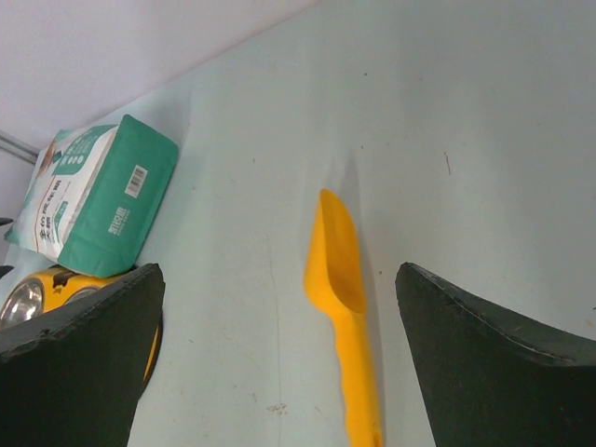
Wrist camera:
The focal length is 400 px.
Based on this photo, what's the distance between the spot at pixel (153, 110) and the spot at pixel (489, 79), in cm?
54.5
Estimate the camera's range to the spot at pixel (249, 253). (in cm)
46.6
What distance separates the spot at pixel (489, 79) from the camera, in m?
0.393
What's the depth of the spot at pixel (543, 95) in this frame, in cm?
36.0
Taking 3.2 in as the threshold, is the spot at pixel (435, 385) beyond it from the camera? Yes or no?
yes
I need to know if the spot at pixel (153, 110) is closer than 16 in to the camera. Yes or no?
no
